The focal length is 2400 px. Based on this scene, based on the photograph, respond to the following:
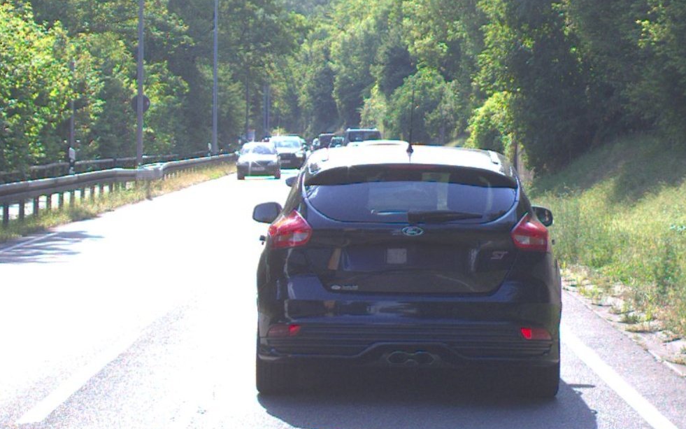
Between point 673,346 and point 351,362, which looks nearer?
point 351,362

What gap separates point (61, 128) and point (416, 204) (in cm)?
5281

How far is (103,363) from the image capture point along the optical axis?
52.2 feet

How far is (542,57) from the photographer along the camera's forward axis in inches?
2244

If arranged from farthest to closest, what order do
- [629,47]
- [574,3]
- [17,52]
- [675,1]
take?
[17,52], [574,3], [629,47], [675,1]

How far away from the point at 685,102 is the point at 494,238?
3265 cm

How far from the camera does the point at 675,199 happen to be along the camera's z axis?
118 ft

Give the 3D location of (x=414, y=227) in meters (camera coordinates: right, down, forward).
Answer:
(0.39, 0.07, 13.18)

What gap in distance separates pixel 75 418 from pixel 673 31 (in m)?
28.9

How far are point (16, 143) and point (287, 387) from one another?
155ft

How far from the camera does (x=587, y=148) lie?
5685cm

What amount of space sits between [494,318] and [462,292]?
224mm

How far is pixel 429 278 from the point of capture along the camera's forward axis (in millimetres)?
13177

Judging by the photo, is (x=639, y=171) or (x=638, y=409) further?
(x=639, y=171)

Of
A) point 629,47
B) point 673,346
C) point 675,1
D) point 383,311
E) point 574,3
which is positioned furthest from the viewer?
point 574,3

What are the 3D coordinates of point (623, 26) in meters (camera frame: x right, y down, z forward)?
(5.72, -3.79, 48.64)

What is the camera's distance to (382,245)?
42.5ft

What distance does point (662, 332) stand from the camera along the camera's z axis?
19.5 m

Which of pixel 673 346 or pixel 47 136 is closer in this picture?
pixel 673 346

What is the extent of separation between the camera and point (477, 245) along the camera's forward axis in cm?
1314

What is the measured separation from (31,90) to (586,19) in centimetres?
1675

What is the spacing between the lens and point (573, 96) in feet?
186

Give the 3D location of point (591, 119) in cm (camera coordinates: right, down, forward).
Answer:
(579, -221, 5579)
